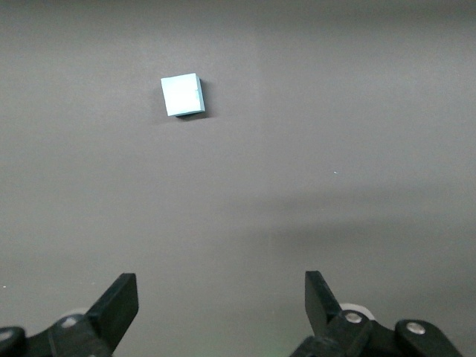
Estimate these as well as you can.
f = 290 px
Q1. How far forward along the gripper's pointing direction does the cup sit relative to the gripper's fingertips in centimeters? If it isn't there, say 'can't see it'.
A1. can't see it

